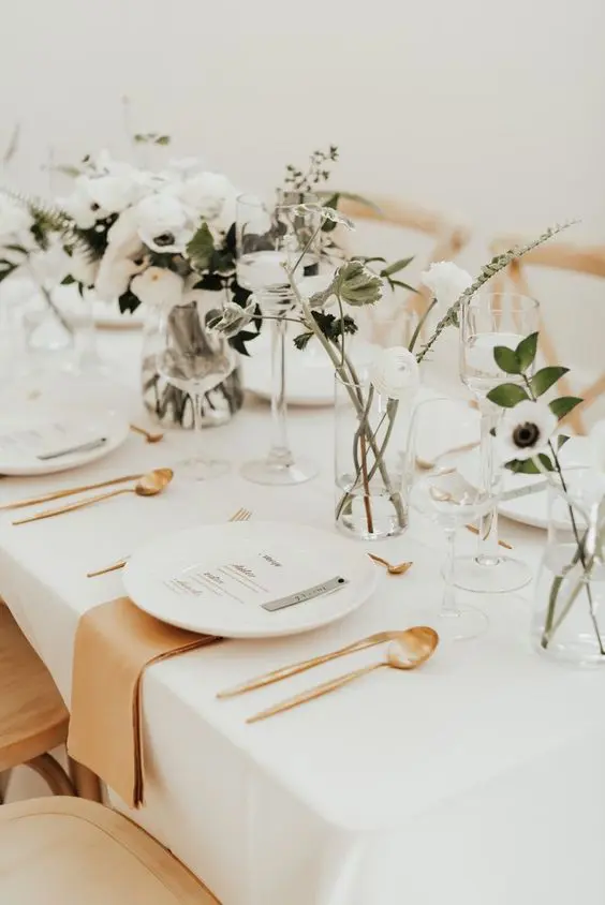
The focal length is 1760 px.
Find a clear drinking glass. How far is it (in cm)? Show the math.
Position in the image: (483, 379)
Edges: (489, 591), (493, 293)
Span in pixels = sqrt((493 - 489)^2 + (591 - 293)^2) = 298 px
Real span ≈ 30.4 cm
Depth = focal length * real span / span in pixels = 1760 * 30.4 / 298 = 179.5 cm
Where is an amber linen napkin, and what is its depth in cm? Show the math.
Position in the image: (117, 690)
Edges: (104, 782), (130, 602)
Span in pixels = sqrt((130 - 104)^2 + (782 - 602)^2) = 182 px
Real span ≈ 17.6 cm
Depth = focal length * real span / span in pixels = 1760 * 17.6 / 182 = 170.2 cm
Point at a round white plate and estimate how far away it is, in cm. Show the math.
Position in the image: (244, 548)
Edges: (123, 580), (377, 576)
Span in pixels = sqrt((377 - 123)^2 + (580 - 576)^2) = 254 px
Real span ≈ 25.7 cm
Depth = focal length * real span / span in pixels = 1760 * 25.7 / 254 = 178.1 cm
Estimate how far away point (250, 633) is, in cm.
166.5
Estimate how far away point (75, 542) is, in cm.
192.1
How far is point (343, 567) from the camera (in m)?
1.803
